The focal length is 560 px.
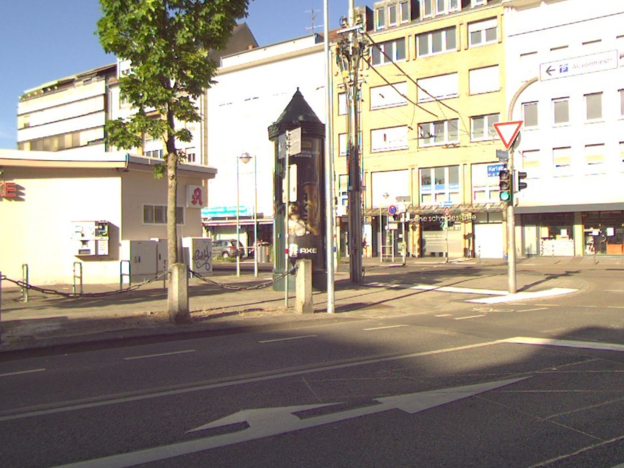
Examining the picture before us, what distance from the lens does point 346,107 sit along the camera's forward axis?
17896mm

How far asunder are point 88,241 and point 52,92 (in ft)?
177

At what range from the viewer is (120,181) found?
58.6 feet

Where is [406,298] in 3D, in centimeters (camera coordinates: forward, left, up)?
(1372, -228, -148)

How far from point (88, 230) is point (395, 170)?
28.4 meters

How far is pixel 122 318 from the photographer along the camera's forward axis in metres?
9.78

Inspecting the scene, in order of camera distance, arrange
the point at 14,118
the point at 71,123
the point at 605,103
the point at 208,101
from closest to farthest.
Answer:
the point at 605,103
the point at 208,101
the point at 71,123
the point at 14,118

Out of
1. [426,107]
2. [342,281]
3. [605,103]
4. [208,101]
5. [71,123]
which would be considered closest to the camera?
[342,281]

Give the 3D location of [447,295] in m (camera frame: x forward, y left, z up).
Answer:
(14.36, -3.40, -1.48)

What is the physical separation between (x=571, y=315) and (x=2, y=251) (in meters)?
15.4

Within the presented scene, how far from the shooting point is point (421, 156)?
40697 millimetres

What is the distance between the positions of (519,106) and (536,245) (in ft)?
29.0

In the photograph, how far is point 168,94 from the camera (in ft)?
33.2

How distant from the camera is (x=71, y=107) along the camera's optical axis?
201 ft

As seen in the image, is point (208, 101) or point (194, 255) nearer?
point (194, 255)

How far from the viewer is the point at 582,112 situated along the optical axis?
3567 centimetres

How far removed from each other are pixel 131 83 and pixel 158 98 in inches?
22.5

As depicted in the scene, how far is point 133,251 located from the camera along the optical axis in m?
17.8

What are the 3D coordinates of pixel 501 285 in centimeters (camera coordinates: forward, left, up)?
(1630, -537, -139)

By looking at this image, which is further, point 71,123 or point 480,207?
point 71,123

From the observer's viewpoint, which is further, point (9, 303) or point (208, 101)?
point (208, 101)

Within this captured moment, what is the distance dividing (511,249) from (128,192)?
23.1m

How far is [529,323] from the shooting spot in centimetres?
948
